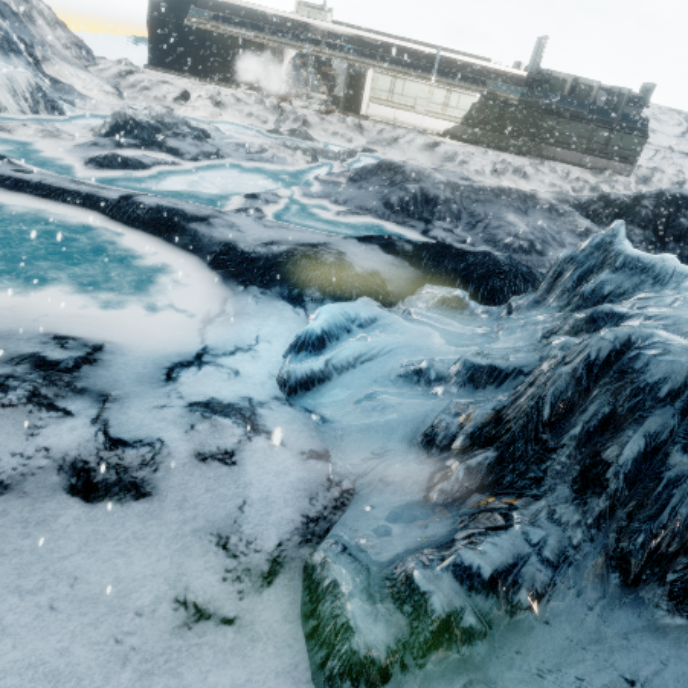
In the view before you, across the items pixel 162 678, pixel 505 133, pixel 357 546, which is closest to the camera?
pixel 162 678

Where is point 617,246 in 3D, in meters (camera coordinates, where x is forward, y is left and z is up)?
(7.93, -4.58, 1.62)

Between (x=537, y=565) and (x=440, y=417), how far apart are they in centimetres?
269

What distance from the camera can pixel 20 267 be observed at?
1094 centimetres

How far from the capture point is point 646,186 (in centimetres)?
3209

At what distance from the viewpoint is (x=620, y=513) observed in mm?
3964

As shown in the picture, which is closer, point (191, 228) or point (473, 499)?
point (473, 499)

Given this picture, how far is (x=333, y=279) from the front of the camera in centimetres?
1139

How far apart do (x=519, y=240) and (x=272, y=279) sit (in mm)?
9521

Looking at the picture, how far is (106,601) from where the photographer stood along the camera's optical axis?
15.8 ft

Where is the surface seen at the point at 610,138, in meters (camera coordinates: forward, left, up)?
(30.99, -17.33, 13.28)

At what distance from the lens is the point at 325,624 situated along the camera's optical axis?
4488 millimetres

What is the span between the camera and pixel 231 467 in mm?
6293

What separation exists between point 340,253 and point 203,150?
440 inches

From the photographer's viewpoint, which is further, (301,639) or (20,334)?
(20,334)

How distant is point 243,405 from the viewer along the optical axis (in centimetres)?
747

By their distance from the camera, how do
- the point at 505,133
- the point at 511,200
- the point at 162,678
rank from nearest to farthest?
the point at 162,678, the point at 511,200, the point at 505,133

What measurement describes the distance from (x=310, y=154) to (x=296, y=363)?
17112 millimetres

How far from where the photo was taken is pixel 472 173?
90.4 feet

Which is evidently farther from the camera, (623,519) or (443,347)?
(443,347)

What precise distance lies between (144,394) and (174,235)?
6675mm

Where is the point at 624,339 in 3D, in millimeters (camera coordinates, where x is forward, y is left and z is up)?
(4642, -2775, 42)

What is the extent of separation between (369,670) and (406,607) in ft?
1.89
